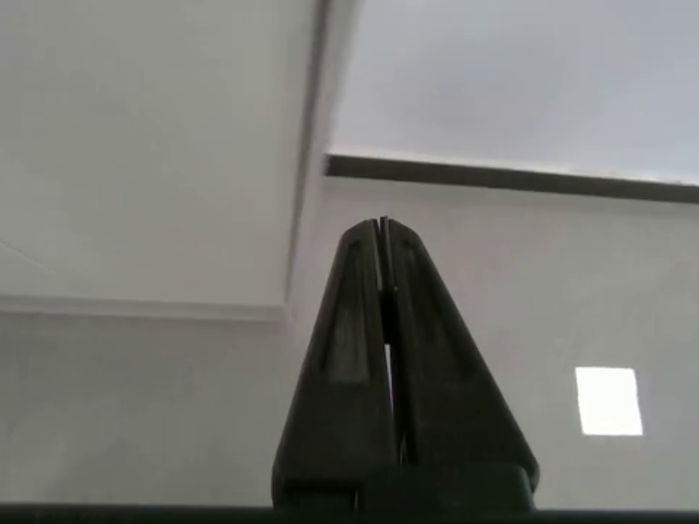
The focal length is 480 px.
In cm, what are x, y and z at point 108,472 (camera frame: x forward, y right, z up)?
(81.2, -41.6, -36.2)

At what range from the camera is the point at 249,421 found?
86.2 centimetres

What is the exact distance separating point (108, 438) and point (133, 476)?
80 mm

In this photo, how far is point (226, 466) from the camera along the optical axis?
32.90 inches

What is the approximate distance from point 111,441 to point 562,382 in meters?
0.84

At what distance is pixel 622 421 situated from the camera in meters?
0.92

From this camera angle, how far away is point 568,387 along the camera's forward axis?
0.93 metres

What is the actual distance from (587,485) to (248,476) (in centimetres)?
61.9

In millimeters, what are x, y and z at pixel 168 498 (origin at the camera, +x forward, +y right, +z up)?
(789, -304, -395)

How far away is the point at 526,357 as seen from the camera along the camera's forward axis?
937mm

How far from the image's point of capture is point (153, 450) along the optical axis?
2.725 ft

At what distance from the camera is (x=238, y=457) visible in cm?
84.1

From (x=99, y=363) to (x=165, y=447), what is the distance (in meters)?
0.19

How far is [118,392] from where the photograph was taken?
851 millimetres
